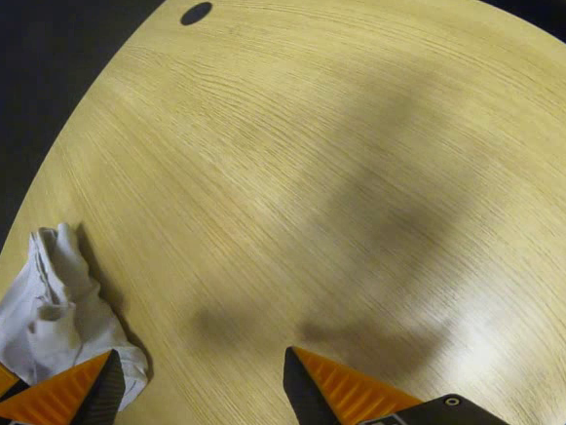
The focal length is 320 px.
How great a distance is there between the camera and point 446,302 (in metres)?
0.171

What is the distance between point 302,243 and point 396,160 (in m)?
0.095

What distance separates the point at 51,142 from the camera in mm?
439

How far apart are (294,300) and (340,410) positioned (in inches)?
4.84

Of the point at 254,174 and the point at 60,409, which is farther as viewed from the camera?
the point at 254,174

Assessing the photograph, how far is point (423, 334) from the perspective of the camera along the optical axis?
6.72 inches

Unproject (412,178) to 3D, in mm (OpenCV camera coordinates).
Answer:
(91, -26, 202)

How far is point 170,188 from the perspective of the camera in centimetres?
28.6

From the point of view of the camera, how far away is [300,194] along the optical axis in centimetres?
23.1

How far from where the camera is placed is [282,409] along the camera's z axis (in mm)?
187

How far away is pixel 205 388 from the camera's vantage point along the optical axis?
21.2cm

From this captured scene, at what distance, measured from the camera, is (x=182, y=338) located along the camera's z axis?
9.17 inches

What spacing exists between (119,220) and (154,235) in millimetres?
64

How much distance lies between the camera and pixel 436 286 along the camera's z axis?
177mm

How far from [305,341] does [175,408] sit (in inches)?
5.60

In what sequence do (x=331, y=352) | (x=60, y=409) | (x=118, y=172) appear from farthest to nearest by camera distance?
(x=118, y=172), (x=331, y=352), (x=60, y=409)

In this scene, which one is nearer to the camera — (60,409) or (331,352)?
(60,409)

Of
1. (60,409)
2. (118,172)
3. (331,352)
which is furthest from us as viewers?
(118,172)

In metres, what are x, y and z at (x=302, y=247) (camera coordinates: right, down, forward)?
(0.014, 0.027, 0.220)

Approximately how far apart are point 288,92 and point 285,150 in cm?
6.6

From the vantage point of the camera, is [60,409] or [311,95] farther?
[311,95]

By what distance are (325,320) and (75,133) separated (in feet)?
1.582

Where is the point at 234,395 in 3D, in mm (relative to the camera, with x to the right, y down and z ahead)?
(-28, 160, 202)
